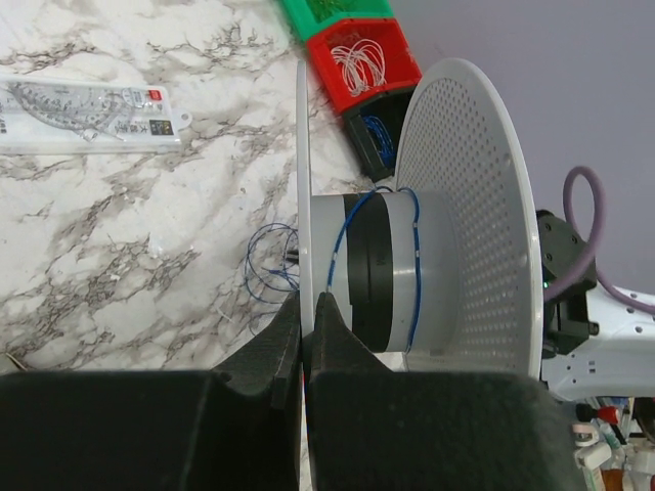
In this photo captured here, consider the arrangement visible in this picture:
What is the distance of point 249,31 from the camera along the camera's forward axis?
586mm

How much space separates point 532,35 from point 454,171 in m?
0.66

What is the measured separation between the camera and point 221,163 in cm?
50.3

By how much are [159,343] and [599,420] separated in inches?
37.87

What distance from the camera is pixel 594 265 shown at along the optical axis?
0.32m

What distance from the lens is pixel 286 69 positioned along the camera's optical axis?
0.61 metres

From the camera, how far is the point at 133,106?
0.44 metres

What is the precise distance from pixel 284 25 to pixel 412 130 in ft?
1.72

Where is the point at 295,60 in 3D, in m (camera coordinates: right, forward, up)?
(-0.056, 0.628, 0.298)

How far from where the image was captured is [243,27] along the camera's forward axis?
22.82 inches

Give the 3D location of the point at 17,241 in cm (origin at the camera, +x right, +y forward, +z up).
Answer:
(-28.1, 35.6, 0.8)

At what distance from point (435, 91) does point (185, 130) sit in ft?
1.25

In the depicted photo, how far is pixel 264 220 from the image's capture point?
52.1cm

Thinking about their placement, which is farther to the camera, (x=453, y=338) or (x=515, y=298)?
(x=453, y=338)

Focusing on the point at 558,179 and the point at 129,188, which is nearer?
the point at 129,188

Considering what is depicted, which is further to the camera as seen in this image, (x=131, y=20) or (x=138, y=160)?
(x=131, y=20)

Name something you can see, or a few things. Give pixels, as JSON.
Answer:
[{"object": "cable", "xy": [339, 239]}]

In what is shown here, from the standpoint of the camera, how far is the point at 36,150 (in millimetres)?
381
